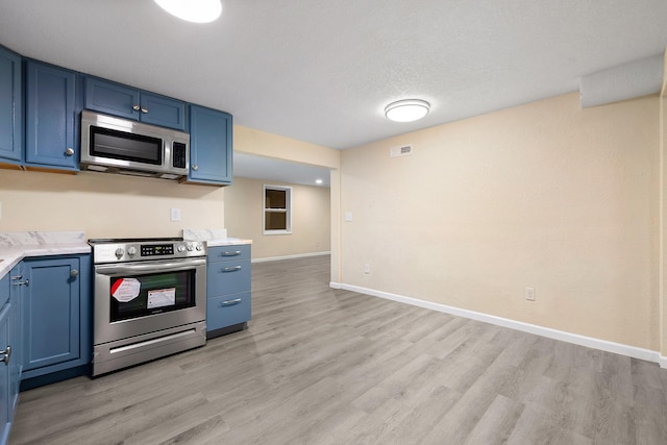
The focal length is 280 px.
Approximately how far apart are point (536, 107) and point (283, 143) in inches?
118

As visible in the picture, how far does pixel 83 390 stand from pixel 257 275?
4.01 meters

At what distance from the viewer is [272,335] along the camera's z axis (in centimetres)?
285

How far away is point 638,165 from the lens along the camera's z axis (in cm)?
238

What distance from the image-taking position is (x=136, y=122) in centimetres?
252

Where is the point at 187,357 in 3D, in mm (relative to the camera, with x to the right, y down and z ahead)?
(-1232, 1140, 2383)

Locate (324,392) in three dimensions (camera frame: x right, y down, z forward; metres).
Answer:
(-0.06, 1.14, 1.90)

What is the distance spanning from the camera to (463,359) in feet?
7.72

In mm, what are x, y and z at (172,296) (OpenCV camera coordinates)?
(-1403, 645, 2467)

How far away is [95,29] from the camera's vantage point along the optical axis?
1.81 metres

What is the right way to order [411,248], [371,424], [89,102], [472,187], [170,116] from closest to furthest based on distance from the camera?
[371,424], [89,102], [170,116], [472,187], [411,248]

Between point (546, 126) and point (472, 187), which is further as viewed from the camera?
point (472, 187)

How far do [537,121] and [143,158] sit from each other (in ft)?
12.5

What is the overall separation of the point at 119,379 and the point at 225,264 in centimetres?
116

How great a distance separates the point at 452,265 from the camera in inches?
139

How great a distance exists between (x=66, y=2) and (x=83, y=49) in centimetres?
51

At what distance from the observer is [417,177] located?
12.7ft

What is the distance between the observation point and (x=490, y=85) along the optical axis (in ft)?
8.38

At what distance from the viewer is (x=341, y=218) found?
16.0ft

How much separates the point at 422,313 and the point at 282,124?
2.93 m

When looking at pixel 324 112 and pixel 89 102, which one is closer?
pixel 89 102

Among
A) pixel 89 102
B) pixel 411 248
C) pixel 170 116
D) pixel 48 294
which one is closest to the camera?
pixel 48 294

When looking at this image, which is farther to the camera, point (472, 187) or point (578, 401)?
point (472, 187)
